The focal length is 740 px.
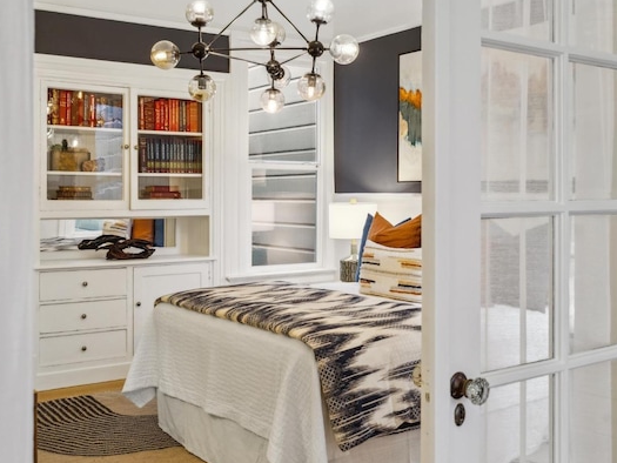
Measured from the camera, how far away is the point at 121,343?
18.0 feet

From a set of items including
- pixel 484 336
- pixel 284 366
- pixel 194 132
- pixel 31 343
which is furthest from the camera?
pixel 194 132

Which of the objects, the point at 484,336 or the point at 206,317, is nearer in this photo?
the point at 484,336

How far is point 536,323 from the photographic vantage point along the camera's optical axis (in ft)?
5.58

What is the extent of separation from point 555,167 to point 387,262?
8.49ft

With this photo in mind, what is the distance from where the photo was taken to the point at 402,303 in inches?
153

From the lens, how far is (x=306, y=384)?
118 inches

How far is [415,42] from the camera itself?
19.3 ft

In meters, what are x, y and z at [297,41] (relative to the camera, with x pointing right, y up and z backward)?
(-0.09, 1.63, -6.40)

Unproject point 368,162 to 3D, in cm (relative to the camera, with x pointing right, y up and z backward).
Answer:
(51, 59, -636)

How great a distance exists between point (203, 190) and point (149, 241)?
0.59 m

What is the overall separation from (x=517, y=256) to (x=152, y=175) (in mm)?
4375

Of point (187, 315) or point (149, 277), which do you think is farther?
point (149, 277)

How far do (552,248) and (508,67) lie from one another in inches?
16.9

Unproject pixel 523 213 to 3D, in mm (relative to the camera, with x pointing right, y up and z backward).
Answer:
(474, 40, -1633)

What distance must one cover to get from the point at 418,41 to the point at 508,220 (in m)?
4.51

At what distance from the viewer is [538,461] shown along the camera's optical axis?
1.70 meters

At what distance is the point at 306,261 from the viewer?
6684 millimetres

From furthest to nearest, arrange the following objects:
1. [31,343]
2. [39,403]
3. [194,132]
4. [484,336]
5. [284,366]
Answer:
1. [194,132]
2. [39,403]
3. [284,366]
4. [484,336]
5. [31,343]

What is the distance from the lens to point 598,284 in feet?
6.15

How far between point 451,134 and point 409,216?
4.42 metres

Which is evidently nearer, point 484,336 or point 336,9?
point 484,336

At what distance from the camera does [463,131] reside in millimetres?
1542
